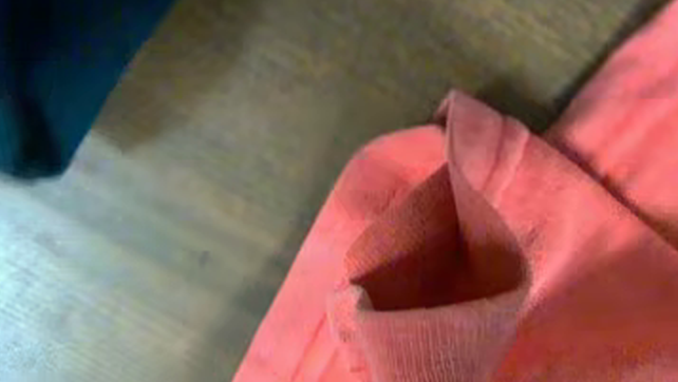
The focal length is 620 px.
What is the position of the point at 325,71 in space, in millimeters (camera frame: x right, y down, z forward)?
(-3, -27, 140)

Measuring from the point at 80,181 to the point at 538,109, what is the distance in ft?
0.35

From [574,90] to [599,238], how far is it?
1.33 inches

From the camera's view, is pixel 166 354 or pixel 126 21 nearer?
pixel 126 21

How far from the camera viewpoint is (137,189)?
0.15m

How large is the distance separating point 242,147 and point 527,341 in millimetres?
80

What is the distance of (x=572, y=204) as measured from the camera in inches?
5.10

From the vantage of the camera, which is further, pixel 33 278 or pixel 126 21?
pixel 33 278

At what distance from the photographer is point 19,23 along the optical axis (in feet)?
0.38

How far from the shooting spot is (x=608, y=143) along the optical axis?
12.9 cm

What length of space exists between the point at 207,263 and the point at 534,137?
81mm

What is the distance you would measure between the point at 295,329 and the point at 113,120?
0.06 meters

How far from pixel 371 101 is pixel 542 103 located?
0.126 ft

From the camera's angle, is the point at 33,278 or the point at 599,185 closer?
the point at 599,185

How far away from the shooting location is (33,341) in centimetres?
16.1

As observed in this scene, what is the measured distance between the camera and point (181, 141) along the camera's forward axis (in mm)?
148

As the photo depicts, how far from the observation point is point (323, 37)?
0.14m

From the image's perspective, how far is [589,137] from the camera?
12.9 cm

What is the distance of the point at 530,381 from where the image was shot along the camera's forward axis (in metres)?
0.14

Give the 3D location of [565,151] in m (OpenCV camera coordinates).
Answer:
(0.050, -0.009, 0.131)

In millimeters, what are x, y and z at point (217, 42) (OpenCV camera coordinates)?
(-26, -33, 143)
